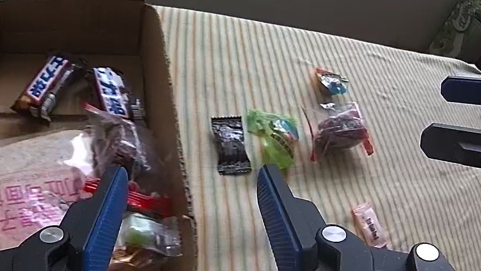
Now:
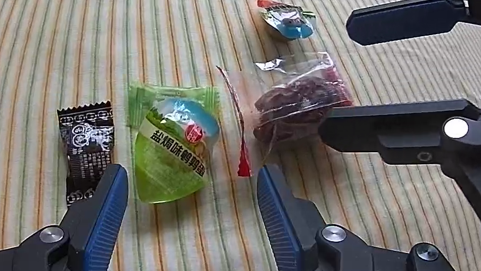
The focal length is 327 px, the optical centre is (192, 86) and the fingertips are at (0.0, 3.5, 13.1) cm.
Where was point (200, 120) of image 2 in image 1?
[291, 130]
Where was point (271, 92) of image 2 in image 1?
[327, 119]
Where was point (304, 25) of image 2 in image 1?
[342, 86]
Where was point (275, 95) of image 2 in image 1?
[329, 121]
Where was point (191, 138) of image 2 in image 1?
[288, 138]
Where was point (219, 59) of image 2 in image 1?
[293, 101]
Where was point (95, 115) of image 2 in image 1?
[232, 123]
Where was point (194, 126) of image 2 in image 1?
[289, 133]
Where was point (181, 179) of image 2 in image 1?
[283, 158]
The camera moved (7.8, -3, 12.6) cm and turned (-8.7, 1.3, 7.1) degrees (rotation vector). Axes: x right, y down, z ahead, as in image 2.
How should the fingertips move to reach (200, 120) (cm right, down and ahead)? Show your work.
In image 1: (291, 130)
Lens distortion: too large to triangulate
Depth by eye ≈ 15.2 cm
Right of the camera = (x - centre x) × depth / focal length = (200 - 192) × 15.2 / 327 = 0.4 cm
Down from the camera = (y - centre y) × depth / focal length = (120 - 86) × 15.2 / 327 = 1.6 cm
From the fingertips = (right, down, depth) - fingertips = (0.4, 1.6, 15.2) - (0.0, 3.5, 13.1) = (0.4, -1.9, 2.1) cm
Would closing now pinch that exact spot? no
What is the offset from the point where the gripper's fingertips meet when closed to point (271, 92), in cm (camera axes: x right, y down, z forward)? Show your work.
In image 1: (327, 119)
Lens distortion: too large to triangulate
Depth by eye ≈ 15.5 cm
Right of the camera = (x - centre x) × depth / focal length = (271 - 192) × 15.5 / 327 = 3.7 cm
Down from the camera = (y - centre y) × depth / focal length = (92 - 86) × 15.5 / 327 = 0.3 cm
From the fingertips = (right, down, depth) - fingertips = (3.7, 0.3, 15.5) - (0.0, 3.5, 13.1) = (3.7, -3.2, 2.4) cm
Would closing now pinch that exact spot? no
